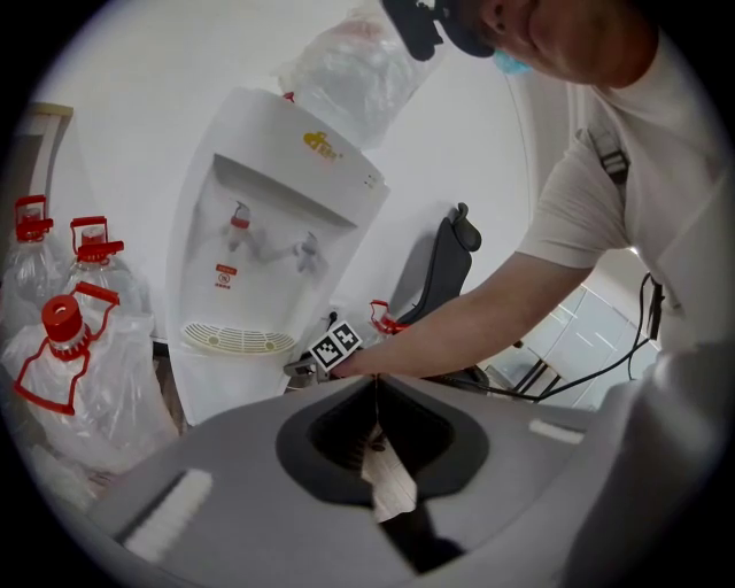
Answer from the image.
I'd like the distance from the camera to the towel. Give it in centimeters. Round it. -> no towel visible
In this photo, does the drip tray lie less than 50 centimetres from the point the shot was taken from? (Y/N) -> Y
